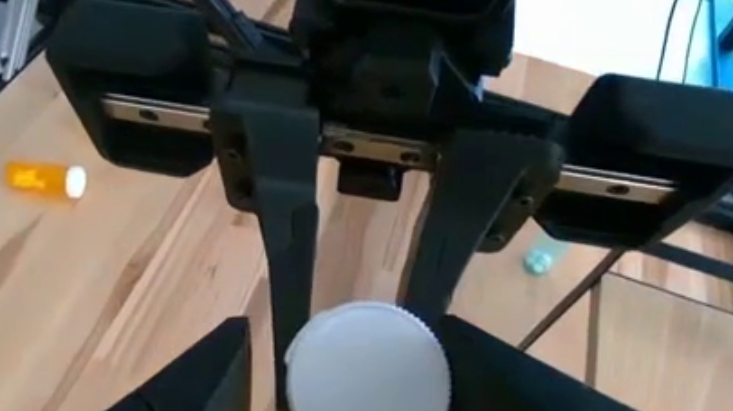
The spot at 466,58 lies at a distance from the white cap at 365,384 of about 0.105 m.
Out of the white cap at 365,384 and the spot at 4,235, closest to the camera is the white cap at 365,384.
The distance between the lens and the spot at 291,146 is 0.156 m.
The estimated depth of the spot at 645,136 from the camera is 0.159 m.
